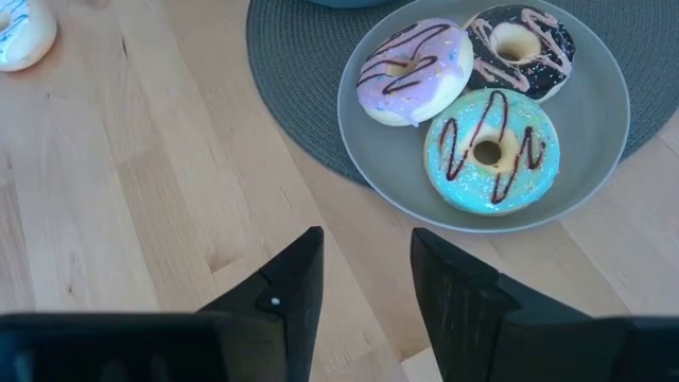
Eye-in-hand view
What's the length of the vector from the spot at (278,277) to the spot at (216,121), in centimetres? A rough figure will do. 26 centimetres
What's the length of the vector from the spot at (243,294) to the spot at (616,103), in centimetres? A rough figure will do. 27 centimetres
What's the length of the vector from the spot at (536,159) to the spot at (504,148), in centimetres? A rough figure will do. 2 centimetres
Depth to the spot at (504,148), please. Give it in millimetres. 221 millimetres
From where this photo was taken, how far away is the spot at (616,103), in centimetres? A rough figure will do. 23 centimetres
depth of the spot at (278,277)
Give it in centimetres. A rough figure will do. 7 centimetres
